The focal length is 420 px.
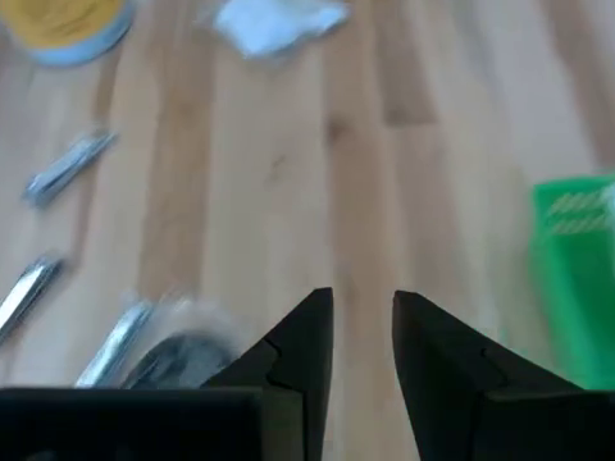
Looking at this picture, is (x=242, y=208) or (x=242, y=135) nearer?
(x=242, y=208)

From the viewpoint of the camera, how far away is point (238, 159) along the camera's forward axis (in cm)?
31.0

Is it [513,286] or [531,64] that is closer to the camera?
[513,286]

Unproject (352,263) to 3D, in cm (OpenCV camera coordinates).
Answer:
(2.9, 2.1, 26.3)

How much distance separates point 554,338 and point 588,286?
0.038 meters

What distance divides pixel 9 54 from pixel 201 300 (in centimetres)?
33.0

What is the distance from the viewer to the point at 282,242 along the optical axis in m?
0.277

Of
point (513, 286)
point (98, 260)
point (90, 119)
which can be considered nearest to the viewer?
point (513, 286)

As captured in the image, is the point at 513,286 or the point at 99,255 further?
the point at 99,255

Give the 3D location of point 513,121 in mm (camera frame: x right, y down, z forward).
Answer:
(143, -76, 283)

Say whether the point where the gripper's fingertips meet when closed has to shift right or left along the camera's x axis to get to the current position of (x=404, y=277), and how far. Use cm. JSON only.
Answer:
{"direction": "right", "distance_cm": 4.4}

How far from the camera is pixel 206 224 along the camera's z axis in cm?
29.3

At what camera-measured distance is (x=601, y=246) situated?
9.32 inches

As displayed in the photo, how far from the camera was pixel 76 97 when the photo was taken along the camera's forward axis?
36.5cm

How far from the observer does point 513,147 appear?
275 millimetres

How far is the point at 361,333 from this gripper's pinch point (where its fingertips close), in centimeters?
14.3

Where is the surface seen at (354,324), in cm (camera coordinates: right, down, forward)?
(2.8, 5.6, 24.8)

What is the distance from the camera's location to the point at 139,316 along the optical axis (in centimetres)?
26.9

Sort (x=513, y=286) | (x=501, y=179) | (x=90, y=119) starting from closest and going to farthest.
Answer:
(x=513, y=286)
(x=501, y=179)
(x=90, y=119)

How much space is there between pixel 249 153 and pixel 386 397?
191 mm

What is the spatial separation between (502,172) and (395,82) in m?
0.106

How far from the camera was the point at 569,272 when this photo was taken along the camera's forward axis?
0.771 feet

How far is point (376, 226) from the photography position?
27.0 cm

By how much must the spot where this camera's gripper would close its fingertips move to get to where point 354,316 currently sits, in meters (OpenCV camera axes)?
(0.013, 0.033, 0.141)

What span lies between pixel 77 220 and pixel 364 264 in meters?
0.214

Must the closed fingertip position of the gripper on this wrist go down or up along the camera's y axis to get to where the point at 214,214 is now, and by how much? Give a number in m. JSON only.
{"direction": "up", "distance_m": 0.030}

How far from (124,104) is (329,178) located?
191 millimetres
